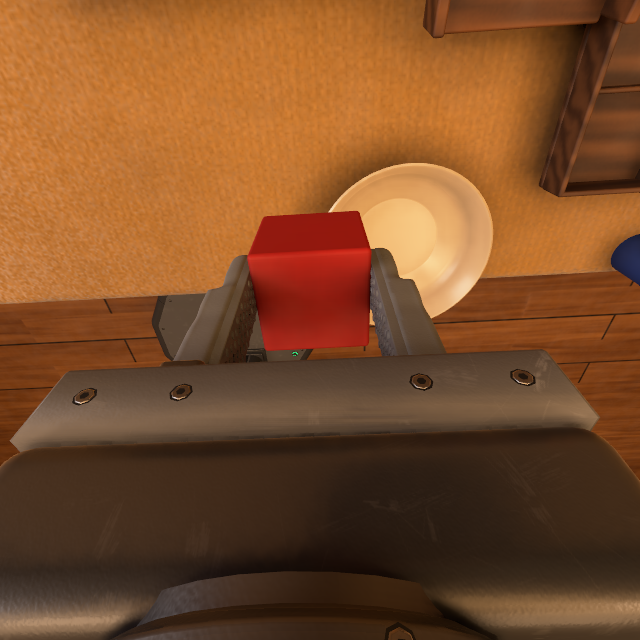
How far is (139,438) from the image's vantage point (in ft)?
0.21

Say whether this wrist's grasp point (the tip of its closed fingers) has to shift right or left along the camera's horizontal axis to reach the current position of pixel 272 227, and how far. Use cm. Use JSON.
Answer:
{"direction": "left", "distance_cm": 1.9}

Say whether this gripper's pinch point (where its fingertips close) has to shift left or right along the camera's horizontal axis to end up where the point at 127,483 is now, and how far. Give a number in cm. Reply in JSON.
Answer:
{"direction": "left", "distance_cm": 2.8}

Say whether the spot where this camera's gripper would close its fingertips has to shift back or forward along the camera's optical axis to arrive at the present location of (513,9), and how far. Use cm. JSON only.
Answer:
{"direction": "forward", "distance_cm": 7.8}

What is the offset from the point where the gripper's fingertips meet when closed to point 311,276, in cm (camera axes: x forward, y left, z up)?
(-2.0, 0.0, -0.5)

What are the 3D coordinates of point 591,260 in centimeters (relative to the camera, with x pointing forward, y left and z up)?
(41.5, -32.6, 7.2)

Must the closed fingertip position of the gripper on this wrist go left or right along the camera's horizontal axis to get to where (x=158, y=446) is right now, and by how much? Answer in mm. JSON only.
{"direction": "left", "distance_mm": 26}

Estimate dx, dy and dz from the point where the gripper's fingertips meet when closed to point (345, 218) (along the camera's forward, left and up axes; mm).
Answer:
(4, -16, 26)

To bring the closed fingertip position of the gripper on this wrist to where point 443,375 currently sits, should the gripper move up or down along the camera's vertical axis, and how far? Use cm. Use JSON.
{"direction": "down", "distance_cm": 3.5}

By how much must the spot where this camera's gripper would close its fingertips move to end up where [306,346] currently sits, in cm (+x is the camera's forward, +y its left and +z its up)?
(0.1, 0.3, -3.6)

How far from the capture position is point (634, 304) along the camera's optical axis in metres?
1.35

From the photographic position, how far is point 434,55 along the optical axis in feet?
0.98

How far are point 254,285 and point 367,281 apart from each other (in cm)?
4.7

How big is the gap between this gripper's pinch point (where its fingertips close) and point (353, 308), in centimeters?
2.8

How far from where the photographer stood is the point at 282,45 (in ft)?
0.97

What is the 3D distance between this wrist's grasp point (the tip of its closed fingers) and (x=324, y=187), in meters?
0.23

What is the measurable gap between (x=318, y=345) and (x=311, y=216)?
6.4 cm

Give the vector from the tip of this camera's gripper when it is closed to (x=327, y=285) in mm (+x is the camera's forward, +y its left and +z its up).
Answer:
(-18, -7, -9)

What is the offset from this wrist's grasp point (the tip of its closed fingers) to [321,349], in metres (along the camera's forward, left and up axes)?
(1.315, -0.010, -0.149)

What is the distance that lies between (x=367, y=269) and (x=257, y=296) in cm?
4.8
